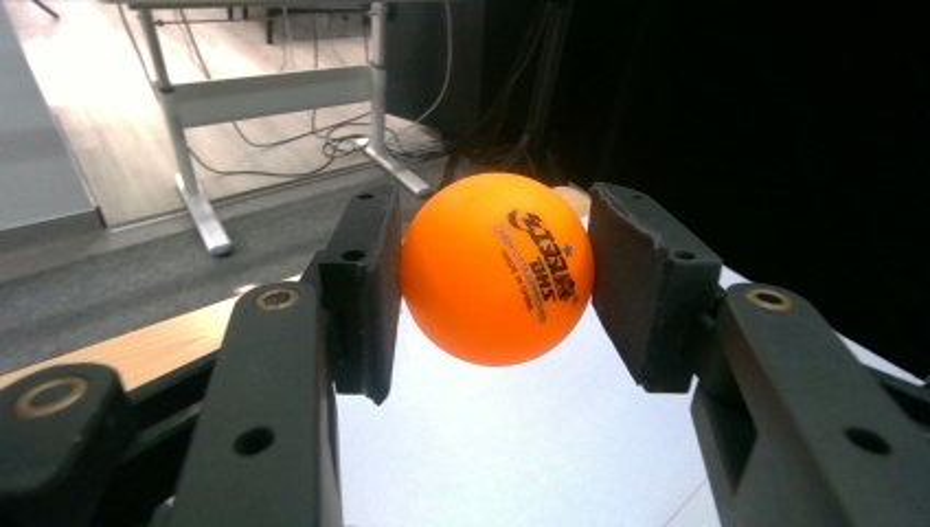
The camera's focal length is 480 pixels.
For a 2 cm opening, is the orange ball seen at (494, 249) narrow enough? no
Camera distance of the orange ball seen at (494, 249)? The orange ball seen at (494, 249) sits about 99 mm away.
